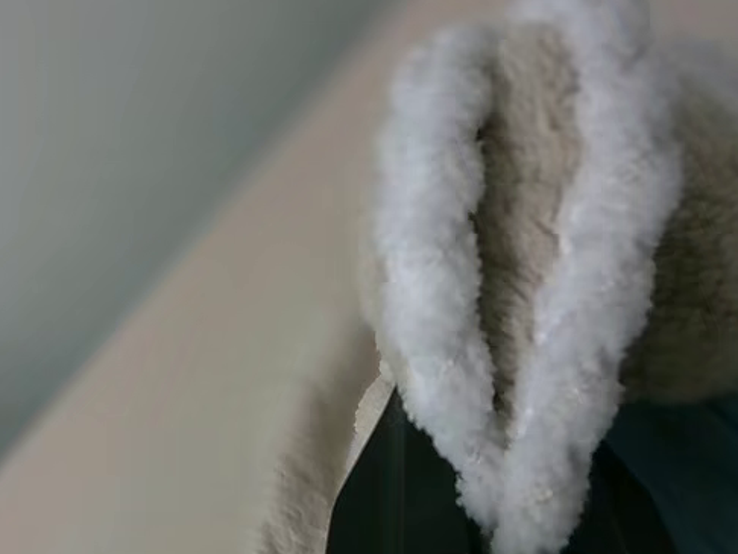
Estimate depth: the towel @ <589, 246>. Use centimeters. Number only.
6.0
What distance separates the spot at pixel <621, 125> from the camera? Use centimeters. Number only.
6.2
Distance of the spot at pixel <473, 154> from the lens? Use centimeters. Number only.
6.5
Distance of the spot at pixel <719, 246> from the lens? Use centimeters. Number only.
7.3
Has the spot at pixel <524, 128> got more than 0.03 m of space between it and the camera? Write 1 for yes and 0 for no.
1
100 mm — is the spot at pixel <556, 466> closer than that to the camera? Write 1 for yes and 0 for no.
1
